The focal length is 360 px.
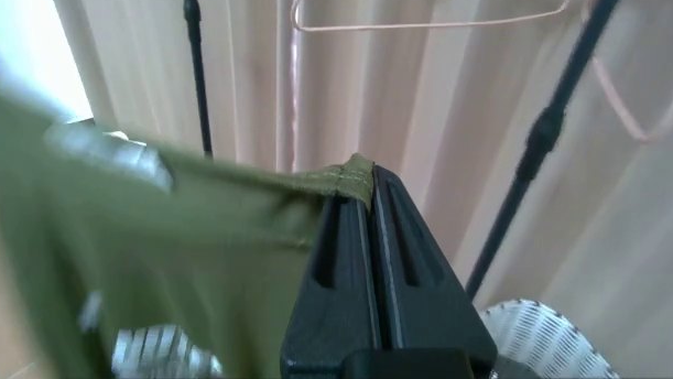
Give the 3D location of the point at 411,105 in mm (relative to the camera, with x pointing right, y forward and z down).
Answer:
(147, 703, -165)

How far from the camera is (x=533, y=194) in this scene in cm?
67.3

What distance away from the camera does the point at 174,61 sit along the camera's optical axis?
1037 mm

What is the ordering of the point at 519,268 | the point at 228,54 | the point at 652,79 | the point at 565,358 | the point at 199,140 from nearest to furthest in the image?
the point at 652,79, the point at 565,358, the point at 519,268, the point at 228,54, the point at 199,140

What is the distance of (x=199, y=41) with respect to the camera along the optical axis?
0.852 meters

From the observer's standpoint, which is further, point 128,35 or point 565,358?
point 128,35

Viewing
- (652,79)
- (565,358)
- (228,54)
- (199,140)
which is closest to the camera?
(652,79)

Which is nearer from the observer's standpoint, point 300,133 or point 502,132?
point 502,132

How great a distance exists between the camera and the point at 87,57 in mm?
1261

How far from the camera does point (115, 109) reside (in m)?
1.313

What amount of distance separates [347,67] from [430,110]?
195 mm

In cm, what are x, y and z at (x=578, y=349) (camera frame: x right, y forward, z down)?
(40.6, 58.9, 26.9)

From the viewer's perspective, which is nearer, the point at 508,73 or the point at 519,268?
the point at 508,73

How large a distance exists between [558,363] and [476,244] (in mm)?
264

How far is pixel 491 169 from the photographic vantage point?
2.250 ft

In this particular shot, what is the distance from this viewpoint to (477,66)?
0.613 meters

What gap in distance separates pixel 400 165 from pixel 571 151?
323 mm

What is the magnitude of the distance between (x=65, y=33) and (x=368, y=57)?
3.926 feet

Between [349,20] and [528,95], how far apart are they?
35.2cm

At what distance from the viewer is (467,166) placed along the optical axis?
713 mm

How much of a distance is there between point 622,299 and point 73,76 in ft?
6.098

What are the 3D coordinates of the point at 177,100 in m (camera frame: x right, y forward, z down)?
(-0.498, 1.124, -0.278)

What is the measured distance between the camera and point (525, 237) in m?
0.721
